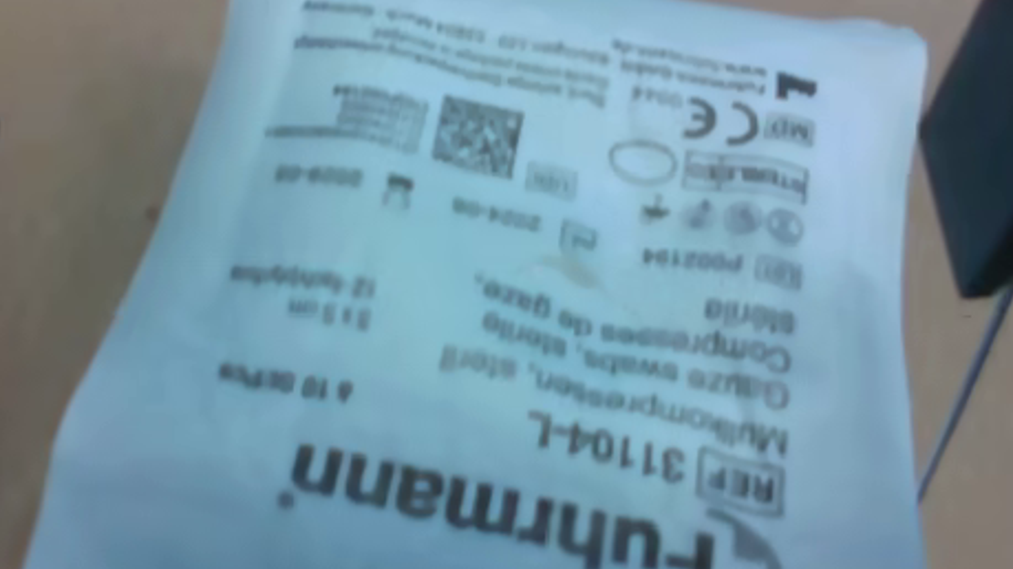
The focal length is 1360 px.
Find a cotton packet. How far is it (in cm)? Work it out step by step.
Pixel: (506, 393)
Edge pixels: (116, 315), (911, 435)
Apparent size = √((911 - 116)² + (435 - 315)²) = 804 px
Actual size ≈ 7.2 cm
Distance = focal length × actual size / apparent size = 1360 × 7.2 / 804 = 12.2 cm
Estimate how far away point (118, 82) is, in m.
0.167
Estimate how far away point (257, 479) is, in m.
0.112
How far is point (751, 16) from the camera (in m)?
0.146
